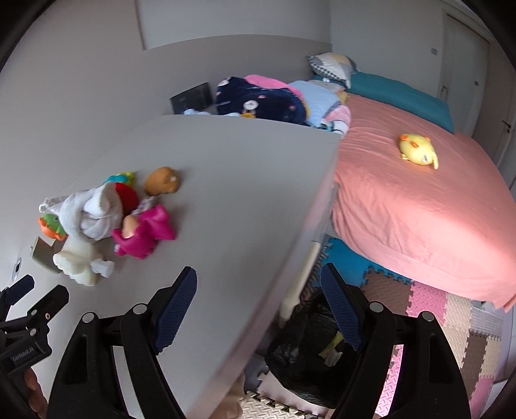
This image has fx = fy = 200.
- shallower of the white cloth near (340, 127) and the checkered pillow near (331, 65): the white cloth
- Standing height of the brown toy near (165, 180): 0.029 m
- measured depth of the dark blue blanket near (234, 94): 0.537 m
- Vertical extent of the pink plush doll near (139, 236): 0.037 m
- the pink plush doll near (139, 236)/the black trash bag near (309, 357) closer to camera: the pink plush doll
